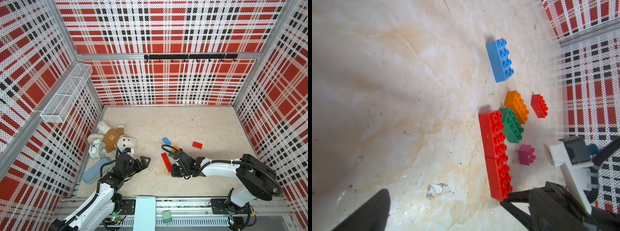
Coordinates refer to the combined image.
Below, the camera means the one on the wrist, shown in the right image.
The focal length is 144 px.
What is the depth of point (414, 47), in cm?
15.0
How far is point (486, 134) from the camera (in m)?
0.21
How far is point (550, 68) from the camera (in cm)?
55.3
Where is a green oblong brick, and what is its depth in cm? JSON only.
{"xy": [512, 125], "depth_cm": 25.0}
